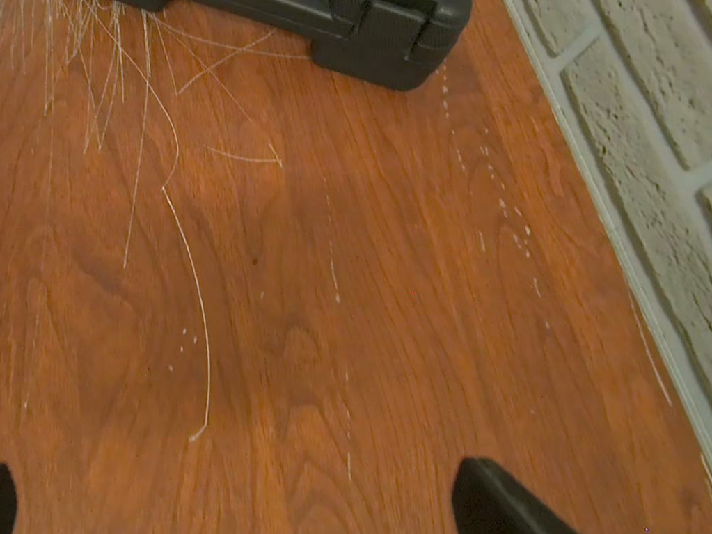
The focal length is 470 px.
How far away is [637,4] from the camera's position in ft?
1.109

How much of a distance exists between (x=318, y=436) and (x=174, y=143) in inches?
5.98

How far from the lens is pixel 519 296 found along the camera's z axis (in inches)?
11.24

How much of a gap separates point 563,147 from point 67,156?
303mm

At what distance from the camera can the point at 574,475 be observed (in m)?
0.267

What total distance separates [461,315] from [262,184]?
12.1cm

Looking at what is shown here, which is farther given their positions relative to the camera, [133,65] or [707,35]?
[707,35]

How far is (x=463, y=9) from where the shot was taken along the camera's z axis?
236mm

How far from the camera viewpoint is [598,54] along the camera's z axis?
0.361 m

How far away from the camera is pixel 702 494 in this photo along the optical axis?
0.298 meters

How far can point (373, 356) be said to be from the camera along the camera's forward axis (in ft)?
0.787

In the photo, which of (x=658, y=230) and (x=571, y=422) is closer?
(x=571, y=422)

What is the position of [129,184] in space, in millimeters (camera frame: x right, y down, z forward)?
(-113, -38, 213)

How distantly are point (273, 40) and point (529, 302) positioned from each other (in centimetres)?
20.0

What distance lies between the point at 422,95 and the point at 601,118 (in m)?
0.139

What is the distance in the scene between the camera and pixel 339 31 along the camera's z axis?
24.1 cm

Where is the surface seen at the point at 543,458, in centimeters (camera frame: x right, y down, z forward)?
(8.4, 8.4, 26.2)

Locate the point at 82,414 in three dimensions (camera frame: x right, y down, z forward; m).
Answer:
(-0.115, 0.059, 0.181)

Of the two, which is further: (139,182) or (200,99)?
(200,99)

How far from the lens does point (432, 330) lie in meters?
0.257

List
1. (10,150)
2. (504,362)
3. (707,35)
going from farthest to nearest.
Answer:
(707,35) > (504,362) > (10,150)

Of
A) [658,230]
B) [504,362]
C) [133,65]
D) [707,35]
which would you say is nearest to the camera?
[133,65]

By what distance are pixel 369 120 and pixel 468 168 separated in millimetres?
65
